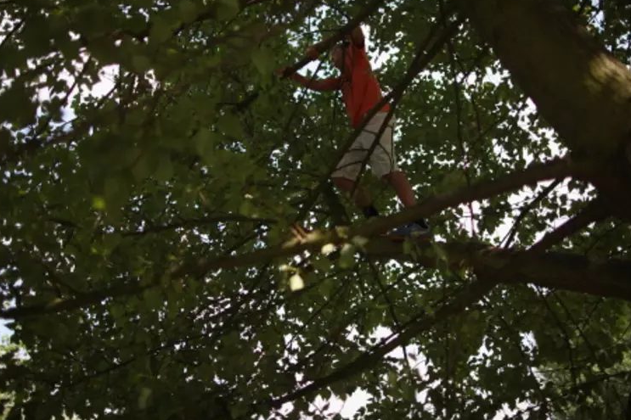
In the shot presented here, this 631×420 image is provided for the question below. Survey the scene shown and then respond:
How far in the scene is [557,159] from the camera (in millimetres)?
2004

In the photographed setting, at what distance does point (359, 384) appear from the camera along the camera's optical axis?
180 inches

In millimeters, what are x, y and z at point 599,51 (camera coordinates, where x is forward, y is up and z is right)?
(2248, 577, 1030)

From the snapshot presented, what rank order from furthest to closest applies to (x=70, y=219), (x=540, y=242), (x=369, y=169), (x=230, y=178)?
1. (x=369, y=169)
2. (x=70, y=219)
3. (x=540, y=242)
4. (x=230, y=178)

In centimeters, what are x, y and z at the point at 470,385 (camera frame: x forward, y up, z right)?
(630, -176, 156)

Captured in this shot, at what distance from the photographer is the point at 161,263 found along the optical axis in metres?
2.67

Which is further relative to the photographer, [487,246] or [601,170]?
[487,246]

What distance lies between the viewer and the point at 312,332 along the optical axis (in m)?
5.77

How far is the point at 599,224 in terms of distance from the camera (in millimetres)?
5771

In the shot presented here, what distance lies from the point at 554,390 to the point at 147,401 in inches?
100

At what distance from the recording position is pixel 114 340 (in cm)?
414

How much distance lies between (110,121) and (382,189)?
246 cm

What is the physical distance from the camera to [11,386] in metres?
2.82

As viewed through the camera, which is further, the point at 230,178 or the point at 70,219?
the point at 70,219

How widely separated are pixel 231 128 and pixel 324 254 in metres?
0.72

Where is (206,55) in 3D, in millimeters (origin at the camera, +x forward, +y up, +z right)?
(1899, 471, -331)

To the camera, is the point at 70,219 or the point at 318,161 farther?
the point at 318,161

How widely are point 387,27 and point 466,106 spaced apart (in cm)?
147

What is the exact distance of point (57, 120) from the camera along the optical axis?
205 centimetres

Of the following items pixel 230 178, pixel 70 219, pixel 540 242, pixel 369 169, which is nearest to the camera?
pixel 230 178

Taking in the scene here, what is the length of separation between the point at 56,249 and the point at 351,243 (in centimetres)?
137

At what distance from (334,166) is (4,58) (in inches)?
72.4

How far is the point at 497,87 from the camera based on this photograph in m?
6.86
